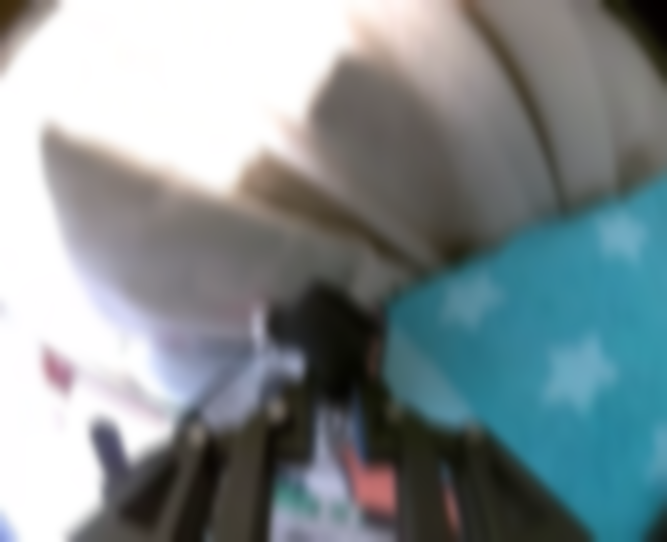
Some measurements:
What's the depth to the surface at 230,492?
Its depth is about 0.040 m.
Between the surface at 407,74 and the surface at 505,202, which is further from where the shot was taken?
Looks like the surface at 505,202.
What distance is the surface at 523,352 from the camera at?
That's 0.141 m.
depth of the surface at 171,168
I'd say 0.136 m.
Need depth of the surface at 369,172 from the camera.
The camera is 0.176 m from the surface at 369,172.
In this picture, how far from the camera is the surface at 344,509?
0.158 m or so.
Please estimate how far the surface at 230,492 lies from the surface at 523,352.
Approximately 0.186 m.
